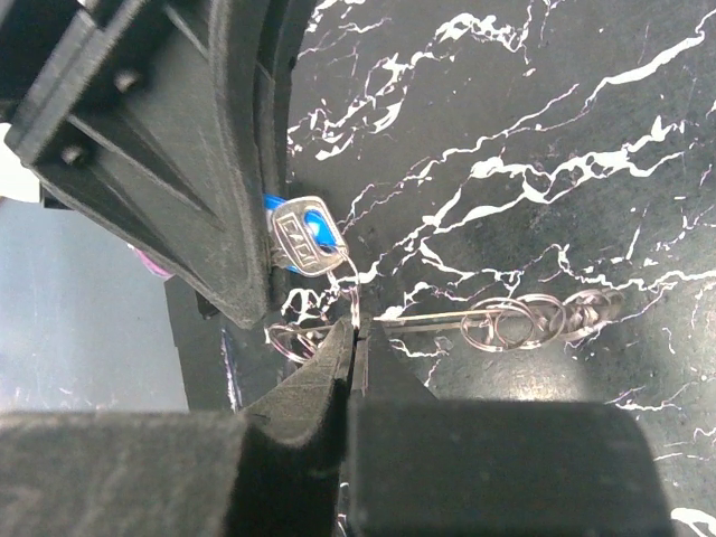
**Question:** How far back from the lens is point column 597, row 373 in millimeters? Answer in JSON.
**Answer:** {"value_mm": 249}

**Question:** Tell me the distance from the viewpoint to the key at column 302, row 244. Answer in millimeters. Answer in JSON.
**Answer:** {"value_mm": 151}

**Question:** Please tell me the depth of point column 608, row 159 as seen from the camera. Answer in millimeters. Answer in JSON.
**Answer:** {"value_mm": 261}

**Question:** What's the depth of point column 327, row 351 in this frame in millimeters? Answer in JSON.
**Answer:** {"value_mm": 112}

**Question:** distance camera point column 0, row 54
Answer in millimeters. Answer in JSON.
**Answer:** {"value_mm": 118}

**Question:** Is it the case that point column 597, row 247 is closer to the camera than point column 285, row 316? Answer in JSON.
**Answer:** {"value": true}

